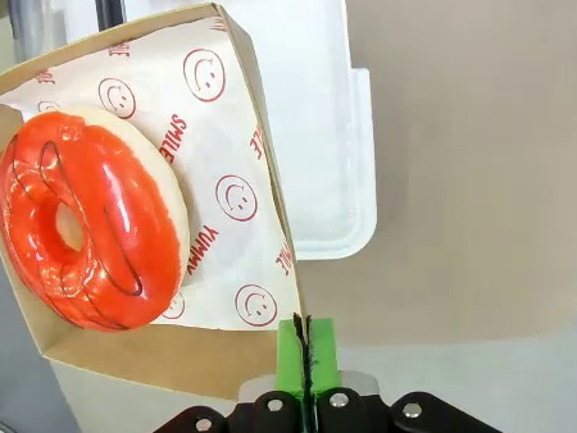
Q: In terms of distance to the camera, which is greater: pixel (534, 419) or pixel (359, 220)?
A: Pixel (534, 419)
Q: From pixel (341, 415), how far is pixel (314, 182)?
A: Approximately 34.3 centimetres
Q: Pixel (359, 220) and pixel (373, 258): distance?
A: Approximately 5.3 centimetres
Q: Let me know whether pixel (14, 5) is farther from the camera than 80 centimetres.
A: No
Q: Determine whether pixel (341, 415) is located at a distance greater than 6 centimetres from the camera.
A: Yes
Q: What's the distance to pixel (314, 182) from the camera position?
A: Approximately 43.5 centimetres
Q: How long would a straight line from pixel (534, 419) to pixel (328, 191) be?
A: Approximately 125.3 centimetres
